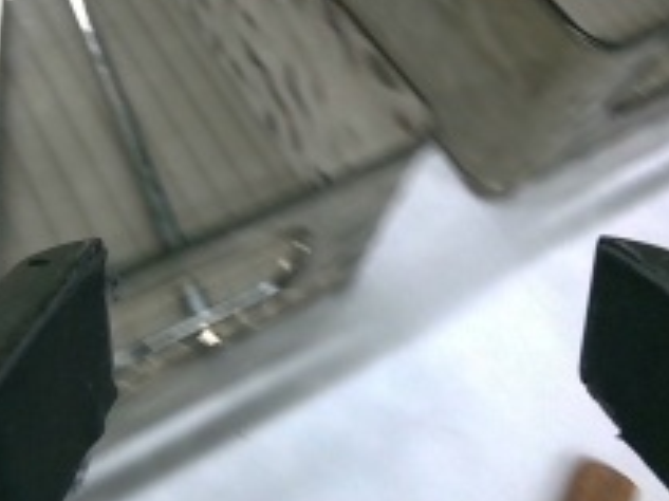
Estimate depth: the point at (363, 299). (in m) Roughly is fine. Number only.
0.22

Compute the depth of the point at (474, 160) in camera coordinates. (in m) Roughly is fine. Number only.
0.23

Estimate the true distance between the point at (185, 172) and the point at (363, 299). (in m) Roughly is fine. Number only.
0.07

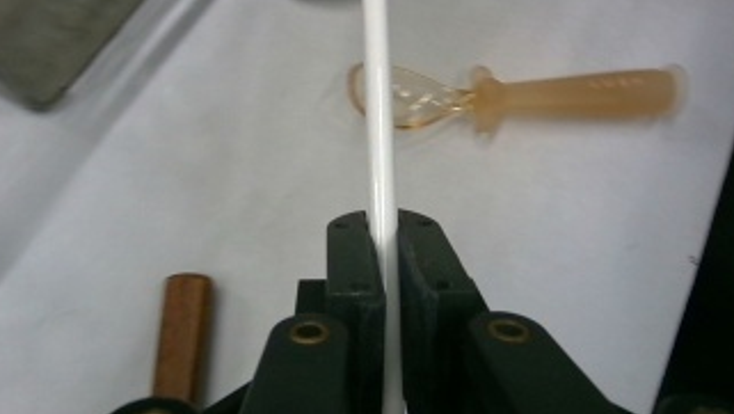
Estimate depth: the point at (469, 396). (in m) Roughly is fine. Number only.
0.07

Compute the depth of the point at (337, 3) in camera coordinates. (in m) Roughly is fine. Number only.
0.22

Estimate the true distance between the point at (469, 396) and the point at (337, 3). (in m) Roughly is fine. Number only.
0.19

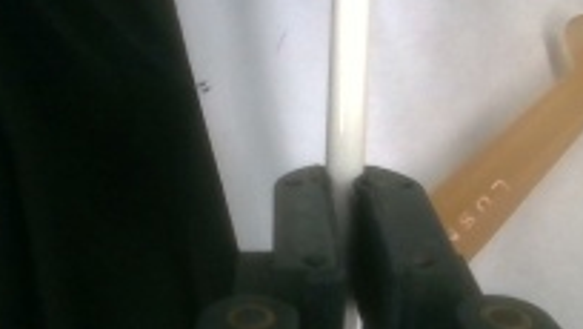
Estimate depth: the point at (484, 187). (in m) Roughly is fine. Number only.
0.14

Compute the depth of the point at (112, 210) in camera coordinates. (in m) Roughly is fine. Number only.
0.20

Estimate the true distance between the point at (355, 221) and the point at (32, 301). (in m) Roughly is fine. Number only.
0.15

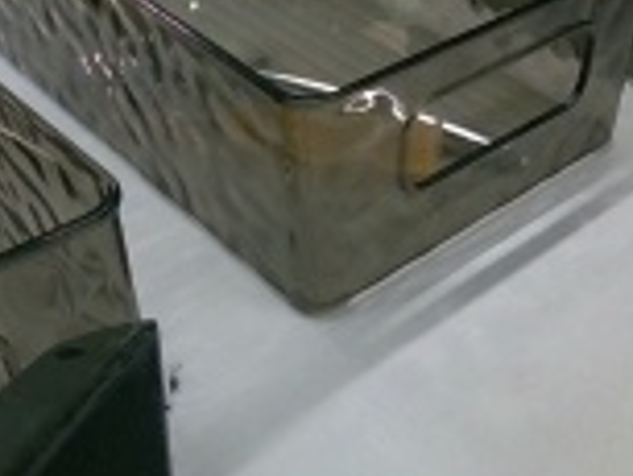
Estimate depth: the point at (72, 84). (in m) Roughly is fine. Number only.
0.34

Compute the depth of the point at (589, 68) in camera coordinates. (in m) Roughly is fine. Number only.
0.29

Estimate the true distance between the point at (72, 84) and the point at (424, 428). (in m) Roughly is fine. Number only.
0.19

